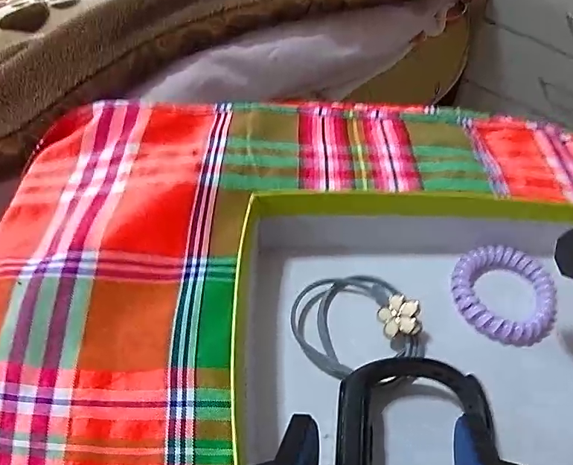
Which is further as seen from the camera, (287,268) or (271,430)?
(287,268)

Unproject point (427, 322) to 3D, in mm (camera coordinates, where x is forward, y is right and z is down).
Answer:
(180, 58, 37)

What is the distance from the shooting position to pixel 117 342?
174 millimetres

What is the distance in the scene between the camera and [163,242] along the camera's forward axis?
20.8 centimetres

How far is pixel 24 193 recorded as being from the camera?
0.242m

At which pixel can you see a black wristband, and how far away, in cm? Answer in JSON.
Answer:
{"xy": [391, 452], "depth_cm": 14.3}

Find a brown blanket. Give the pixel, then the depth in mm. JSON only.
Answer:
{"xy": [56, 5], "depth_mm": 548}

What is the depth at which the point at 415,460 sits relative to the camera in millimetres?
141

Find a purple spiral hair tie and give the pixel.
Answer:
(503, 295)

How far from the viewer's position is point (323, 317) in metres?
0.182

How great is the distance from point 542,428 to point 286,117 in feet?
0.736

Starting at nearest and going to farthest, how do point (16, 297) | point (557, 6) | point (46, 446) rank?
point (46, 446)
point (16, 297)
point (557, 6)

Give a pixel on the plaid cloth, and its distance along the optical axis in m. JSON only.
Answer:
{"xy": [92, 318], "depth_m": 0.181}

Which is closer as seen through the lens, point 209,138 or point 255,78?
point 209,138

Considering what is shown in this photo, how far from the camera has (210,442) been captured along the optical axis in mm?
149

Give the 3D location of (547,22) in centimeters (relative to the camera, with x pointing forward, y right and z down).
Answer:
(66.7, 43.6, -40.2)

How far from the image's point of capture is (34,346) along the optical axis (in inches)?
6.71

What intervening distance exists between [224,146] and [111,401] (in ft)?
0.487

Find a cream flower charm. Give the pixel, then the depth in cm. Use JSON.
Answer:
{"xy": [400, 313], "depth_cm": 16.9}

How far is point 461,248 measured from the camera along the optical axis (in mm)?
206

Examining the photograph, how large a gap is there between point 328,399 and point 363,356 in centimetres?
2.3

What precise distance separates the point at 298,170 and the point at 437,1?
1.855 feet
